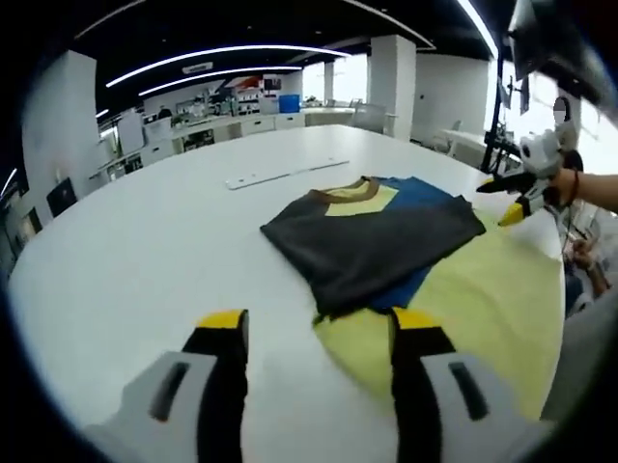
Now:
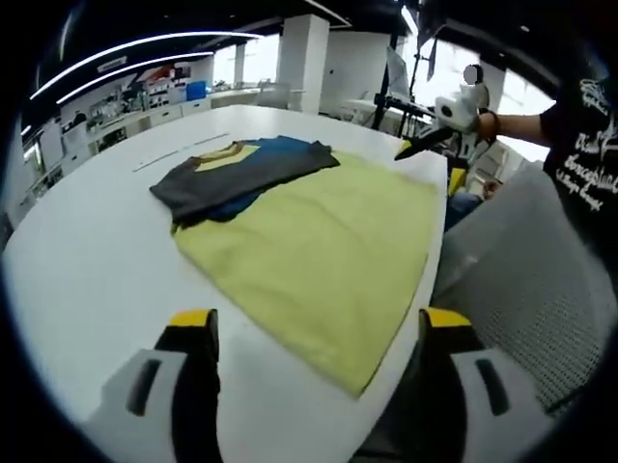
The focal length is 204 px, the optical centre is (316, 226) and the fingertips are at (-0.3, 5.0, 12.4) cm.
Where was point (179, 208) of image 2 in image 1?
[322, 285]
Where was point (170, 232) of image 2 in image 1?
[311, 321]
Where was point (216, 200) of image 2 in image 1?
[377, 280]
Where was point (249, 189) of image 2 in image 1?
[415, 266]
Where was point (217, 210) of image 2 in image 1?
[381, 298]
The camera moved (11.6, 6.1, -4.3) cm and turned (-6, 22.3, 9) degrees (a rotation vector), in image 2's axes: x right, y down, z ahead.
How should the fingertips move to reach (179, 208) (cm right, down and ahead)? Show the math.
In image 1: (322, 285)
Lens distortion: too large to triangulate
Depth by eye ≈ 21.6 cm
Right of the camera ≈ -17.5 cm
Down from the camera ≈ -2.2 cm
From the fingertips = (right, down, depth) - fingertips = (-17.5, -2.2, 21.6) - (-0.3, 5.0, 12.4) = (-17.2, -7.2, 9.2) cm
Between the fingers? no
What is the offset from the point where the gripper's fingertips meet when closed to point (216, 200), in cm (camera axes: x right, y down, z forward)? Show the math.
In image 1: (377, 280)
Lens distortion: too large to triangulate
Depth by eye ≈ 23.9 cm
Right of the camera ≈ -12.9 cm
Down from the camera ≈ -3.4 cm
From the fingertips = (right, down, depth) - fingertips = (-12.9, -3.4, 23.9) - (-0.3, 5.0, 12.4) = (-12.6, -8.4, 11.5) cm
Between the fingers? no
